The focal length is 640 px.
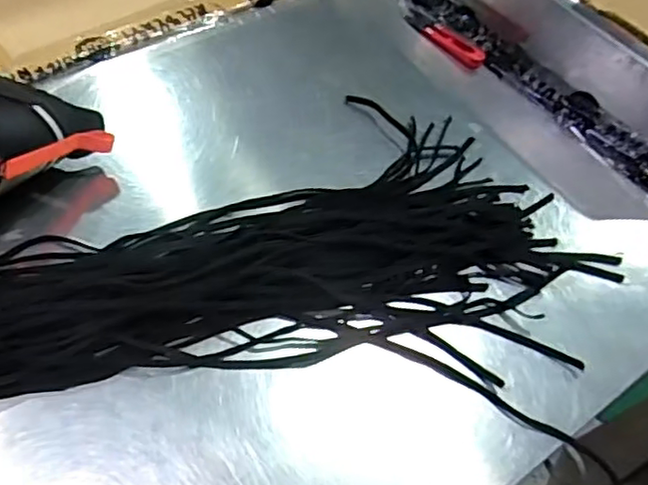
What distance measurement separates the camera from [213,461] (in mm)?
408

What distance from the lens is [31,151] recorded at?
17.34 inches

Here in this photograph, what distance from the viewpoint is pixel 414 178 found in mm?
563

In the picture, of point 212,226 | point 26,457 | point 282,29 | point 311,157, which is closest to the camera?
point 26,457

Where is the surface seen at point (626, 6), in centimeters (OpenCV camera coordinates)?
(30.8, -24.5, 71.6)

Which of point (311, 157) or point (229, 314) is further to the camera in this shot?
point (311, 157)

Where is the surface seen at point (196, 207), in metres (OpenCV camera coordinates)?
(-0.105, -0.028, 0.511)

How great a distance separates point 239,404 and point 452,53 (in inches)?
16.98

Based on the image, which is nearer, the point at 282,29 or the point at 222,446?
the point at 222,446

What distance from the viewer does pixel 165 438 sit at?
0.409 metres

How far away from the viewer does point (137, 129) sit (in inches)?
21.45

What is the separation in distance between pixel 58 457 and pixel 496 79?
0.528 m

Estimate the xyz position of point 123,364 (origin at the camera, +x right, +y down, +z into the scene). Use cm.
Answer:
(-13.9, 8.4, 42.6)

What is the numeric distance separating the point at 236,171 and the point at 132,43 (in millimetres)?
177

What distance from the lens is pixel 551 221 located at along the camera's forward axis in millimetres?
579

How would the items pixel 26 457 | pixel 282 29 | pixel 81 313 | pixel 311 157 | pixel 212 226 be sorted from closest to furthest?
1. pixel 26 457
2. pixel 81 313
3. pixel 212 226
4. pixel 311 157
5. pixel 282 29

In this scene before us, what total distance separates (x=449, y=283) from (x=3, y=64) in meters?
0.433

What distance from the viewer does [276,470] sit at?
16.28 inches

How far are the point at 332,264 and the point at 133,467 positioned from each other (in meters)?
0.201

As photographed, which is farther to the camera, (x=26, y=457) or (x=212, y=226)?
(x=212, y=226)

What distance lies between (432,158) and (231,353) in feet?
0.850

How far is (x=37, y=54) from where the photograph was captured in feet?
1.861

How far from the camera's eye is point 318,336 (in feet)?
1.525
